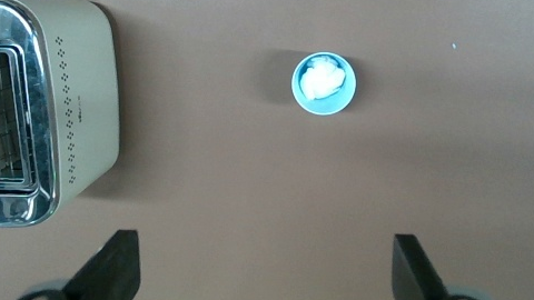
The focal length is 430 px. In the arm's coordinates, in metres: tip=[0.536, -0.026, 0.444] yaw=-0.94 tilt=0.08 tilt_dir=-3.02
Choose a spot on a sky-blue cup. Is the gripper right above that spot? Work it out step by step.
Sky-blue cup: at (333, 103)
Going straight down, the gripper lands at: (296, 98)
Offset right in the image ~ 0.046 m
Offset up in the image ~ -0.010 m
Image right, in the arm's axes = (cos(yaw), sin(yaw)) = (cos(-0.94), sin(-0.94)) = (0.590, -0.808)
Image up, in the arm's axes = (-sin(yaw), cos(yaw)) = (0.808, 0.590)
Move = offset right * image right + offset up * image up = 0.046 * (0.590, -0.808) + (-0.010) * (0.808, 0.590) = (0.019, -0.043) m
Goal = tip + move = (0.536, -0.026) + (0.019, -0.043) = (0.555, -0.069) m
Distance to move = sqrt(0.019**2 + (-0.043)**2) = 0.047 m
Lined up (within 0.02 m)? 0.047 >= 0.02, so no
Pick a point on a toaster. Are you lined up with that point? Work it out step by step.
Toaster: at (31, 56)
Going straight down, the gripper lands at: (296, 98)
Offset right in the image ~ -0.263 m
Offset up in the image ~ 0.065 m
Image right, in the arm's axes = (cos(yaw), sin(yaw)) = (cos(-0.94), sin(-0.94)) = (0.590, -0.808)
Image up, in the arm's axes = (-sin(yaw), cos(yaw)) = (0.808, 0.590)
Move = offset right * image right + offset up * image up = -0.263 * (0.590, -0.808) + 0.065 * (0.808, 0.590) = (-0.103, 0.251) m
Goal = tip + move = (0.536, -0.026) + (-0.103, 0.251) = (0.433, 0.225) m
Distance to move = sqrt((-0.103)**2 + 0.251**2) = 0.271 m
Lined up (within 0.02 m)? 0.271 >= 0.02, so no
